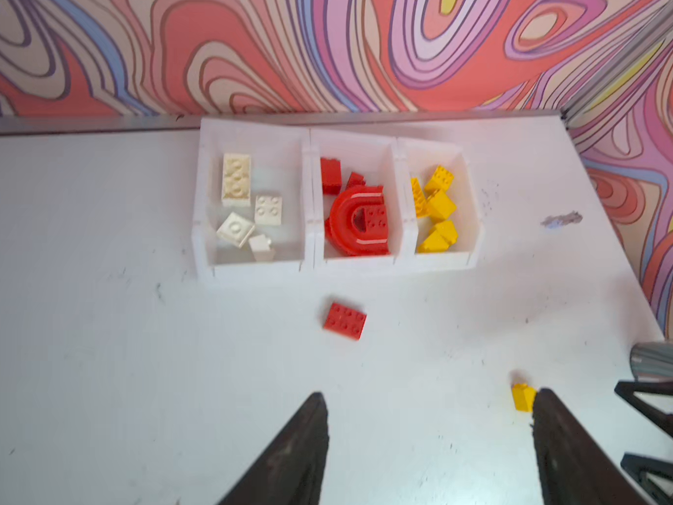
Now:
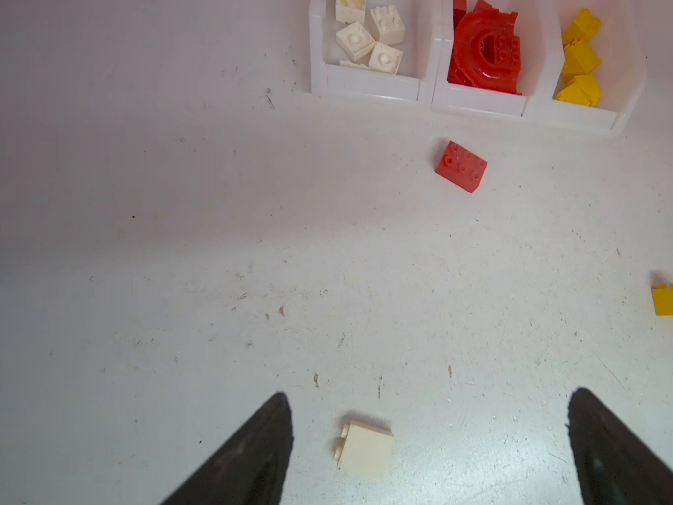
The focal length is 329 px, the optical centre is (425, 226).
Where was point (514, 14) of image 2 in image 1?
[379, 188]
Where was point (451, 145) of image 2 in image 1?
[333, 306]
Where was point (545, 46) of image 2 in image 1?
[402, 219]
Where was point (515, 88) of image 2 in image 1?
[386, 246]
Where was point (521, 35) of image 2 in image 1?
[387, 203]
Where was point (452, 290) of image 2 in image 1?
[343, 437]
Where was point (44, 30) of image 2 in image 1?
out of view
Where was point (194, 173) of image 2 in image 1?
[81, 387]
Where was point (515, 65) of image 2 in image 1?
[383, 230]
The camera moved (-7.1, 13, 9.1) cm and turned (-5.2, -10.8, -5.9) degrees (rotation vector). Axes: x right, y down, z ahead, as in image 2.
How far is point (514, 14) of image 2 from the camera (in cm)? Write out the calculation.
Match in image 1: (379, 188)
Lens distortion: small, but non-square pixels can throw off triangulation
Depth ≈ 37.9 cm
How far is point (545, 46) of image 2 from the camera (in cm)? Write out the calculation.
Match in image 1: (402, 219)
Lens distortion: small, but non-square pixels can throw off triangulation
Depth ≈ 34.7 cm
